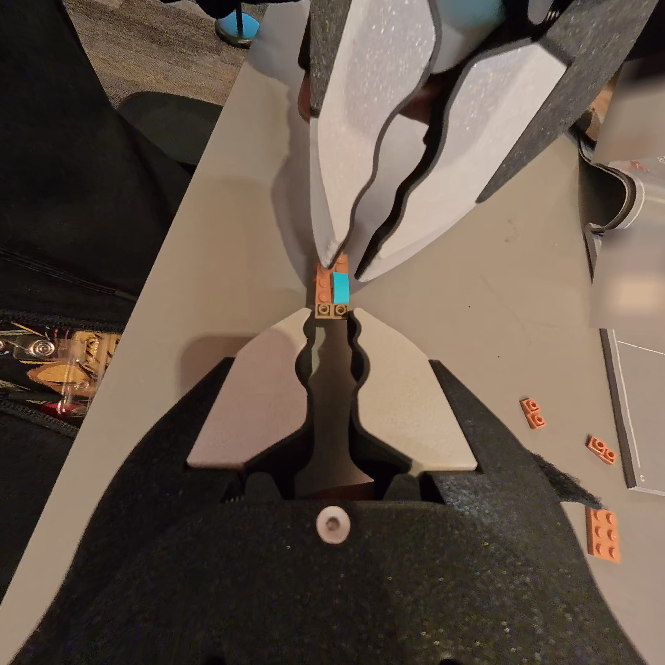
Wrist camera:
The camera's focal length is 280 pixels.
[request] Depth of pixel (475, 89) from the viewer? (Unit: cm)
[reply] 8.6 cm
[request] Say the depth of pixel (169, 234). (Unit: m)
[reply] 0.160 m
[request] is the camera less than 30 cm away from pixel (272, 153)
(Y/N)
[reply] Y
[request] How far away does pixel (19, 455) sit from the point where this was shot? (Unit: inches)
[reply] 5.3 in
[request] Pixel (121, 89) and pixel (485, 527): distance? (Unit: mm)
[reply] 1801 mm
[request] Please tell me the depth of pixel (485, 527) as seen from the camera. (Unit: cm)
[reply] 5.0 cm
